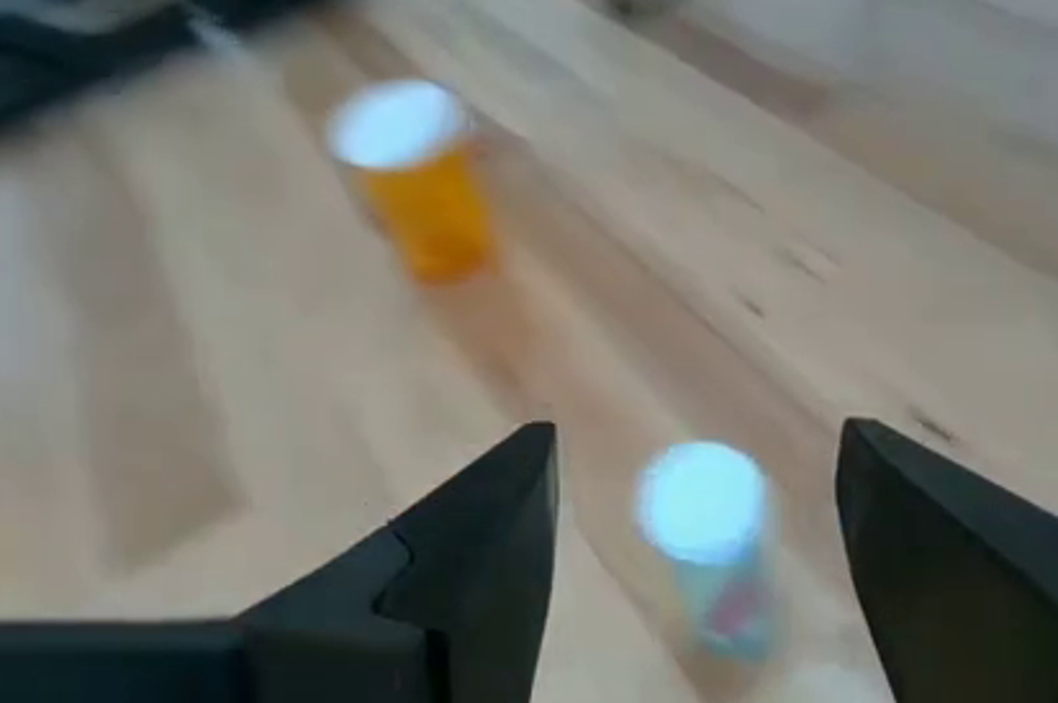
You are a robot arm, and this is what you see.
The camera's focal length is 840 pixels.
need width of the white cap at (702, 493)
Use cm. Answer: 2.7 cm
